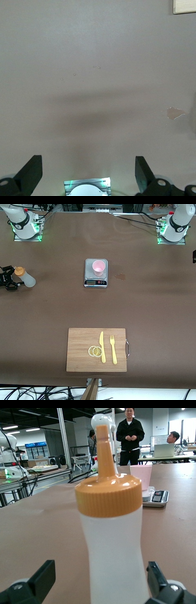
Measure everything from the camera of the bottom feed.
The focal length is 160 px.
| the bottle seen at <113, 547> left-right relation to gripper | Right. |
